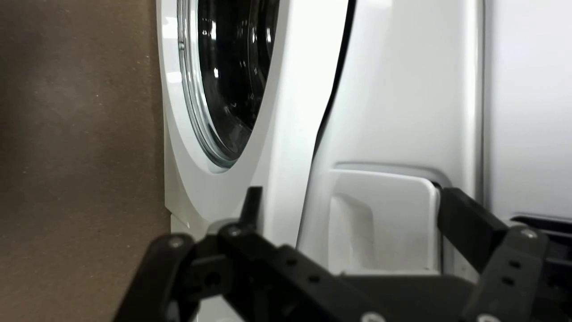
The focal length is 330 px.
Question: How much extra depth does the surface at 225,86 have over the surface at 404,210?
Answer: 335 mm

Question: How much extra depth does the surface at 314,48 have over the surface at 347,275?
Answer: 104 mm

Question: How much extra depth does the surface at 273,23 have over the surface at 422,171?
Answer: 306 mm

Question: I'd like the distance from the camera to the surface at 410,77.
Answer: 184 mm

Question: Estimate the real-world distance between the surface at 314,48 and the surface at 422,171.
Answer: 97 mm

Question: What's the spatial distance between the surface at 225,86 and the surface at 273,23?
Answer: 119 mm

